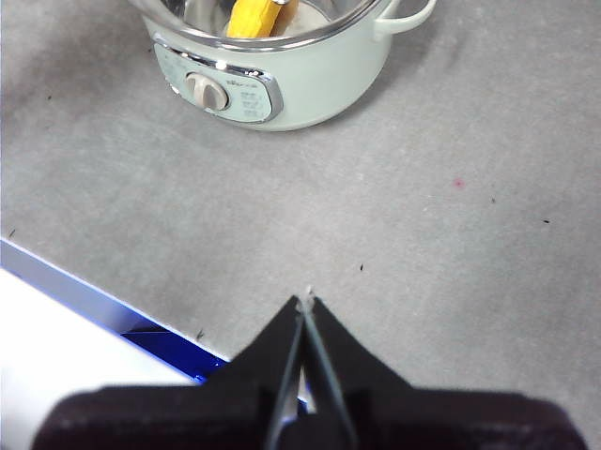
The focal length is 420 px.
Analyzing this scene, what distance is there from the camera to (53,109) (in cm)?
47.0

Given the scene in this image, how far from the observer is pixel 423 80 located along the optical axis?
47.1cm

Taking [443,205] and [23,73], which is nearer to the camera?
[443,205]

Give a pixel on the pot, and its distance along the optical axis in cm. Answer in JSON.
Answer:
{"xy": [319, 84], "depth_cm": 37.5}

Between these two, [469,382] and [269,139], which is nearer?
[469,382]

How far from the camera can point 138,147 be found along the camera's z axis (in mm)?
453

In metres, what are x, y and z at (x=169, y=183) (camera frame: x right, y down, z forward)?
(-0.143, -0.042, 0.439)

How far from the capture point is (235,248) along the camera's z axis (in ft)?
1.363

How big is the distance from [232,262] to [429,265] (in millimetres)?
190

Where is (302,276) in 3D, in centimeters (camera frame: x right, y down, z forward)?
(-0.5, 5.1, 40.6)

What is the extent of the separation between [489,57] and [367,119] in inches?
6.27

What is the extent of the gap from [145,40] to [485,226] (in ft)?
1.412

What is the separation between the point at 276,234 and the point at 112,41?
12.13 inches

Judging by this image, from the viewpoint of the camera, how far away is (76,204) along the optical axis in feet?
1.423

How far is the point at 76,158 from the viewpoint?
45.0 cm

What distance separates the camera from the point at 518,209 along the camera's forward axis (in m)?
0.420

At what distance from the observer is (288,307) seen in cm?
11.6

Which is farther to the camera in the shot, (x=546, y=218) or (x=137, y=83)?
(x=137, y=83)
